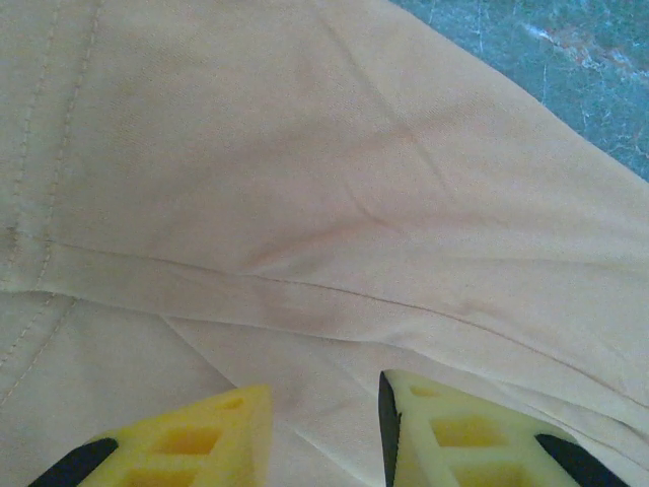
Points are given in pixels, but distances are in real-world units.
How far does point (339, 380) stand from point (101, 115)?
113mm

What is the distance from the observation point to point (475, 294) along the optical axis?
0.502ft

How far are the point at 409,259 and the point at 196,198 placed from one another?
0.244 ft

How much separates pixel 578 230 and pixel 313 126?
11.8 cm

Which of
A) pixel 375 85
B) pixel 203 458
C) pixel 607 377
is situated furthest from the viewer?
pixel 607 377

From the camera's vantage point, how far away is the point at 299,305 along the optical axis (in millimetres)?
133

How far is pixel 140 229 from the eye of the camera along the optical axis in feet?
0.37

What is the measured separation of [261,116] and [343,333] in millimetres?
77

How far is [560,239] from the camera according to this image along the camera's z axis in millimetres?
159

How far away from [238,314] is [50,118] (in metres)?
0.07

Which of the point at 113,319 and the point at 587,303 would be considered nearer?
the point at 113,319

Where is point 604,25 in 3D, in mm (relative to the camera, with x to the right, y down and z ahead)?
(103, -79, 143)

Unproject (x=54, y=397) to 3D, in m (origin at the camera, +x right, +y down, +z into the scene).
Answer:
(-0.079, 0.045, 0.117)

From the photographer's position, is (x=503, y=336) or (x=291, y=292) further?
(x=503, y=336)

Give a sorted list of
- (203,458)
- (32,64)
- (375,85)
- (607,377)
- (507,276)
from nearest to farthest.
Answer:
(203,458)
(32,64)
(375,85)
(507,276)
(607,377)

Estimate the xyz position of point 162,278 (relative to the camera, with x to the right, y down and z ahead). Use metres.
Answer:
(-0.047, 0.010, 0.119)

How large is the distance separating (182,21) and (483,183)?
0.359 feet

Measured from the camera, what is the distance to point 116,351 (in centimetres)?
12.0

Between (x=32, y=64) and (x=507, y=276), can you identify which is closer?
(x=32, y=64)

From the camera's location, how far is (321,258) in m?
0.13

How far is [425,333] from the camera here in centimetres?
15.0

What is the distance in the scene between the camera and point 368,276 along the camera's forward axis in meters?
0.14

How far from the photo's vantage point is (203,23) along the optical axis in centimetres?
10.7
